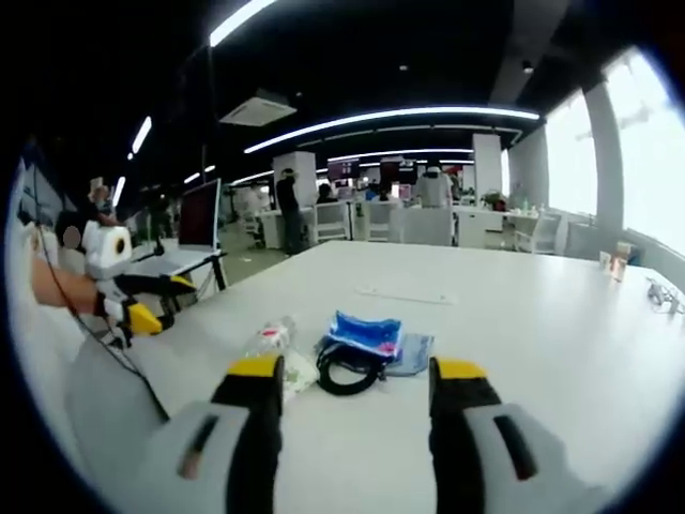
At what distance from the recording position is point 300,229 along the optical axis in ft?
12.344

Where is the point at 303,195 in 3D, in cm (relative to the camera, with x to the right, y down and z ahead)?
(-128.1, -171.9, 562.0)

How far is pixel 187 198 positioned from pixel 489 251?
1397mm

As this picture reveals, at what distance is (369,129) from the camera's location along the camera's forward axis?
15.485 feet

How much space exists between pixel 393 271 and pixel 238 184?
585.0 centimetres

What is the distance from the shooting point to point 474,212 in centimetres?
275.2

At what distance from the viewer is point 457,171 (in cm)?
494.3

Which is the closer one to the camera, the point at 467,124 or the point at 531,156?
the point at 531,156

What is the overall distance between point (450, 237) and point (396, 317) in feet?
3.406

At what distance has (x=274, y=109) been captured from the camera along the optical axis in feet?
8.816

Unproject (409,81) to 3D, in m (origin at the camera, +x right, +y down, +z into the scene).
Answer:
(0.853, -2.677, 2.479)

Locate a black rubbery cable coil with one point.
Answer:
(345, 375)

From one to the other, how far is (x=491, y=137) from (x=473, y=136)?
489mm

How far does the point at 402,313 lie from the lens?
53.3 cm

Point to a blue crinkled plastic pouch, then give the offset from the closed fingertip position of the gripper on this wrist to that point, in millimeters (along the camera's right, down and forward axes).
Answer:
(367, 333), offset (17, 80, 274)

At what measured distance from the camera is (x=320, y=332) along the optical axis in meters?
0.477

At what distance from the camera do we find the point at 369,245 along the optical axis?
1183 mm

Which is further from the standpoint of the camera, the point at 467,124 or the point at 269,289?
the point at 467,124

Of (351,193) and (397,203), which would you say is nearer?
(397,203)
